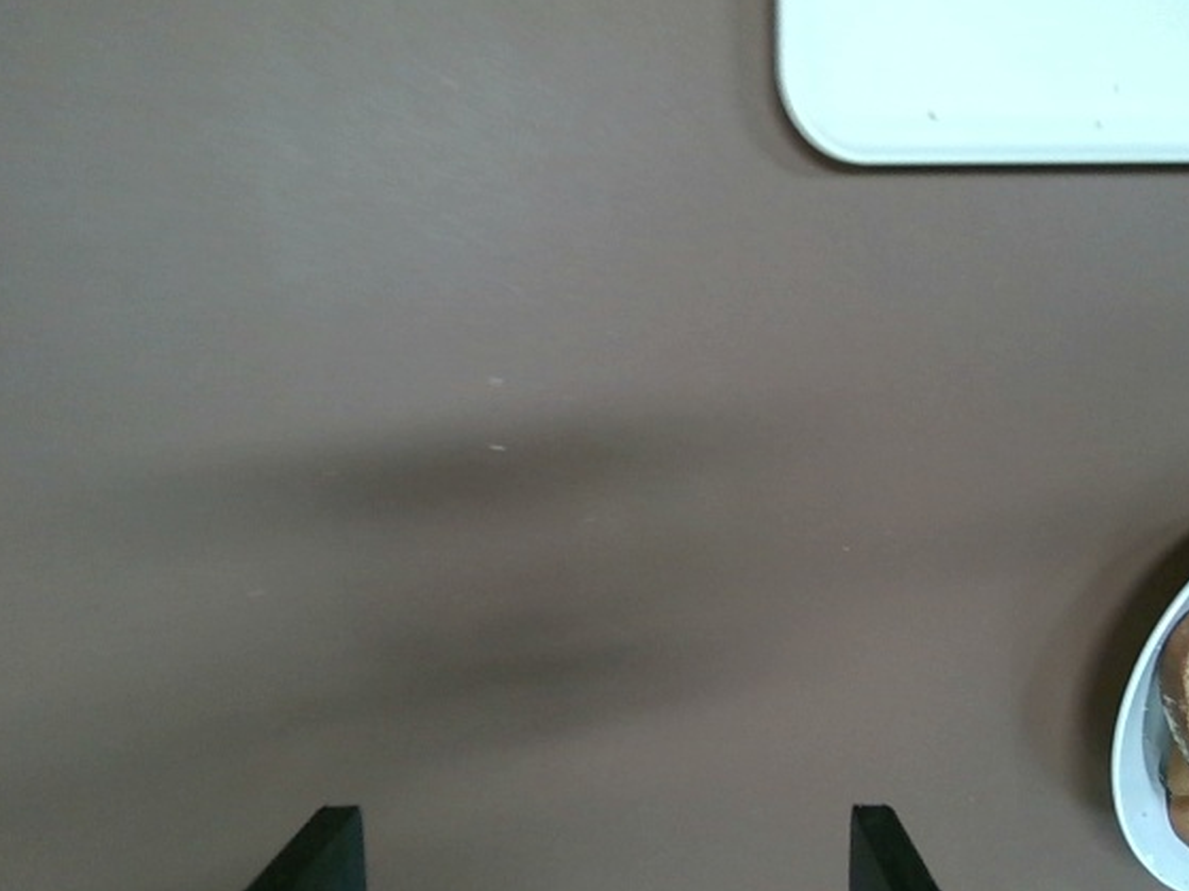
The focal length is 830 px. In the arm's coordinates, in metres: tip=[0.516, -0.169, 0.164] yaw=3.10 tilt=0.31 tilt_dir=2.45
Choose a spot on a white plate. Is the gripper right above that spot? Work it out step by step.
White plate: at (1187, 872)
Going straight down, the gripper lands at: (527, 559)
Error right in the image ≈ 0.327 m
Error up in the image ≈ -0.199 m
Image right, in the arm's axes = (cos(yaw), sin(yaw)) = (cos(3.10), sin(3.10)) = (-0.999, 0.042)
Image up, in the arm's axes = (-sin(yaw), cos(yaw)) = (-0.042, -0.999)
Move = error right · image right + error up · image up = 0.327 · (-0.999, 0.042) + (-0.199) · (-0.042, -0.999) = (-0.318, 0.213) m
Target = tip + move = (0.516, -0.169) + (-0.318, 0.213) = (0.198, 0.044) m
Length of the move = √((-0.318)² + 0.213²) = 0.383 m
Lined up (within 0.02 m)? 0.383 ≥ 0.02, so no
